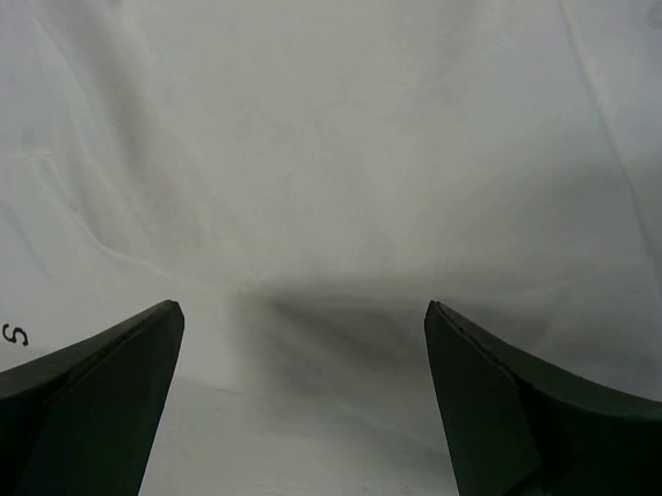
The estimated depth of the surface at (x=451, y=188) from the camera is 15.0 centimeters.
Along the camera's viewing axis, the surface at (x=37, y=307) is 25.5 centimeters out.
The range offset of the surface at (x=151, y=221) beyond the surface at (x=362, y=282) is 3.4 centimeters.
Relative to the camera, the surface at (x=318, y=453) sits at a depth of 20.0 centimeters.
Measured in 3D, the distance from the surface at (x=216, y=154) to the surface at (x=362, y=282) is 7.8 centimeters.
